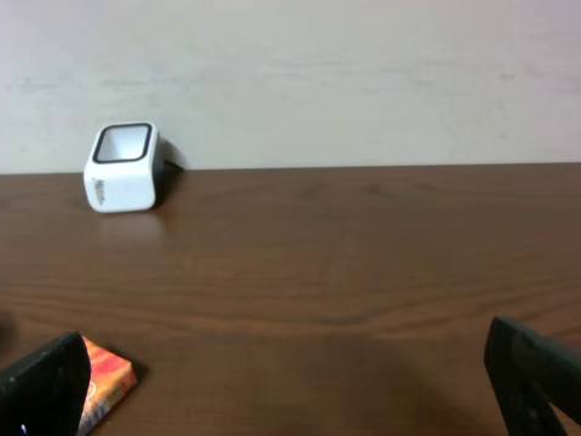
**Estimate, in the real 3D scene, the distance from the point at [280, 162] to the point at [558, 337]. Measure in centimetres.**
41.3 cm

**the camera and the point at [73, 85] less than 40 cm apart?**
no

**depth from camera for the point at [558, 337]
Measure in centimetres.**
30.4 cm

**Work out how far the point at [245, 62] is from the point at [415, 130]. Measure in centimetres.**
25.9 cm

